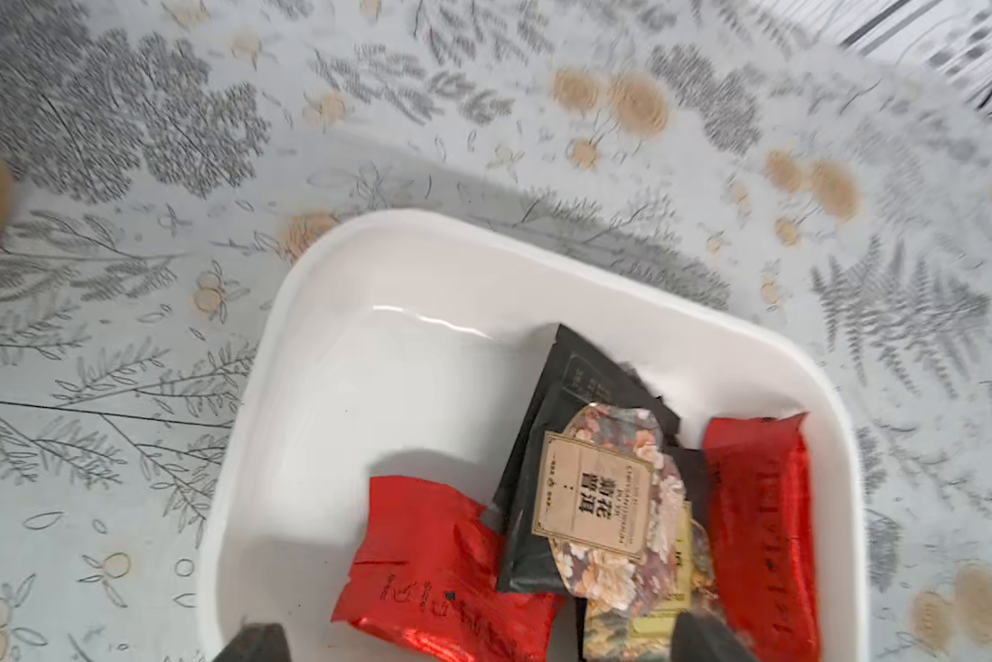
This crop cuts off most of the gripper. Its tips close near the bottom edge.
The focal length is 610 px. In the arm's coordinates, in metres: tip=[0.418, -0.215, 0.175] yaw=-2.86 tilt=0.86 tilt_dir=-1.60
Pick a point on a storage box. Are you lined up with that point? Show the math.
Storage box: at (420, 309)
Where the gripper would land if lowered vertically: (332, 575)
Offset right in the image ~ 0.030 m
Offset up in the image ~ 0.103 m
Image right, in the arm's axes = (cos(yaw), sin(yaw)) = (cos(-2.86), sin(-2.86)) = (-0.961, -0.278)
Image up, in the arm's axes = (-sin(yaw), cos(yaw)) = (0.278, -0.961)
Move = offset right * image right + offset up * image up = 0.030 * (-0.961, -0.278) + 0.103 * (0.278, -0.961) = (0.000, -0.107) m
Target = tip + move = (0.418, -0.215) + (0.000, -0.107) = (0.418, -0.322) m
Distance to move = sqrt(0.000**2 + (-0.107)**2) = 0.107 m
Lined up (within 0.02 m)? 0.107 >= 0.02, so no
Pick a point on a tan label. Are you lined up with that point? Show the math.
Tan label: at (595, 487)
Where the gripper would land if lowered vertically: (332, 575)
Offset right in the image ~ 0.097 m
Offset up in the image ~ 0.031 m
Image right, in the arm's axes = (cos(yaw), sin(yaw)) = (cos(-2.86), sin(-2.86)) = (-0.961, -0.278)
Image up, in the arm's axes = (-sin(yaw), cos(yaw)) = (0.278, -0.961)
Move = offset right * image right + offset up * image up = 0.097 * (-0.961, -0.278) + 0.031 * (0.278, -0.961) = (-0.085, -0.057) m
Target = tip + move = (0.418, -0.215) + (-0.085, -0.057) = (0.333, -0.272) m
Distance to move = sqrt((-0.085)**2 + (-0.057)**2) = 0.102 m
Lined up (within 0.02 m)? 0.102 >= 0.02, so no
